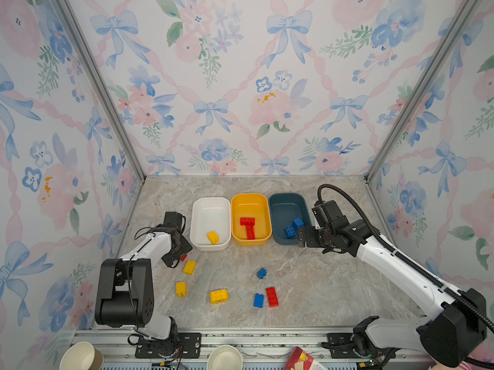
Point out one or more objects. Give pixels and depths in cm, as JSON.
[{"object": "red lego brick", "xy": [244, 221], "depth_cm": 103.3}, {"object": "yellow lego brick", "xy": [180, 287], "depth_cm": 85.7}, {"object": "large yellow lego brick", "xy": [219, 296], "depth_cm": 82.0}, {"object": "blue lego brick", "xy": [258, 302], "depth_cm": 83.6}, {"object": "small blue lego brick", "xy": [262, 272], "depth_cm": 89.3}]
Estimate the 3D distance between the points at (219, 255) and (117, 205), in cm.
50.6
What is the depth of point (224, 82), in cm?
90.9
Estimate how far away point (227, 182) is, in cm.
121.5
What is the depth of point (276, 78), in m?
0.900
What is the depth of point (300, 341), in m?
0.773
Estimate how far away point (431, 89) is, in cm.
87.1
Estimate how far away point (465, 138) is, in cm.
73.2
